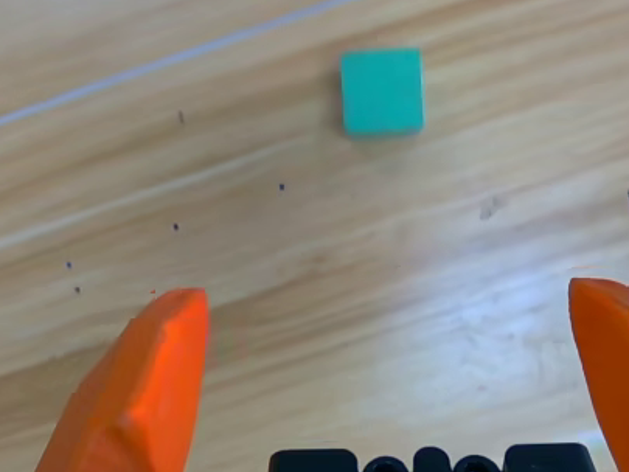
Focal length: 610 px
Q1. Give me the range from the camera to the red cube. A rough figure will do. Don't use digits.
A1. not in this picture

Q2. What gripper opening do I need for the teal-green cube? A rough figure will do. Don't use digits.
A2. four centimetres

